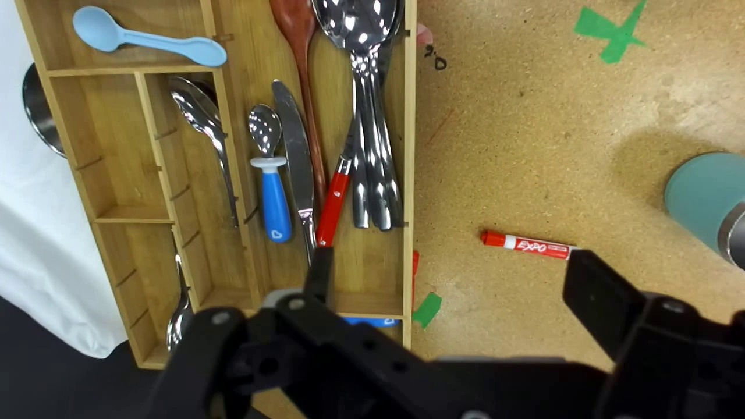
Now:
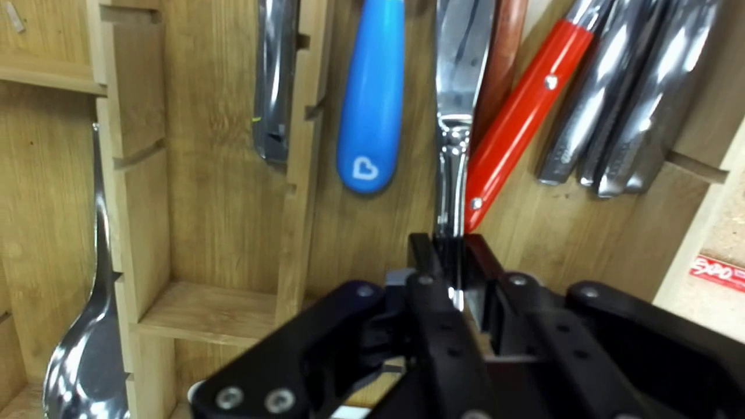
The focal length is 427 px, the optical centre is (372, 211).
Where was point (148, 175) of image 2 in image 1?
[195, 246]
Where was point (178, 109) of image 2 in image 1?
[202, 217]
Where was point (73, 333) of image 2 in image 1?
[175, 315]
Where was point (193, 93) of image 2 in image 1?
[207, 211]
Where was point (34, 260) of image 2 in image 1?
[155, 284]
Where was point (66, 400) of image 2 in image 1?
[176, 344]
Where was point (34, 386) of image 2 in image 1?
[161, 343]
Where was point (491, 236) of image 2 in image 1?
[346, 252]
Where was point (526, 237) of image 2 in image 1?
[362, 251]
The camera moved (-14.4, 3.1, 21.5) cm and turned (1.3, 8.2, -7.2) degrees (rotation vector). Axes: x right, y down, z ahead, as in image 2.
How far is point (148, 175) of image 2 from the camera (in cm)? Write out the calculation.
Match in image 1: (195, 246)
Lens distortion: small
With the camera's turn undone = (195, 246) rotated by (-1.3, -8.2, 7.2) degrees = (114, 231)
Disparity in y = 231 - 175 = 56 px
Pixels from centre = 231 - 211 = 20 px
Depth = (focal length * move down - pixels from centre * move ahead) / disparity = (427 * 3.1 - 20 * 21.5) / 56 = (1323.7 - 430) / 56 = 893.7 / 56 = 16.0 cm
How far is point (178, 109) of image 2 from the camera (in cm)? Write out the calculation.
Match in image 1: (202, 217)
Lens distortion: small
With the camera's turn undone = (202, 217) rotated by (-1.3, -8.2, 7.2) degrees = (127, 201)
Disparity in y = 201 - 109 = 92 px
Pixels from centre = 201 - 211 = -10 px
Depth = (focal length * move down - pixels from centre * move ahead) / disparity = (427 * 3.1 - (-10) * 21.5) / 92 = (1323.7 - (-215)) / 92 = 1538.7 / 92 = 16.7 cm
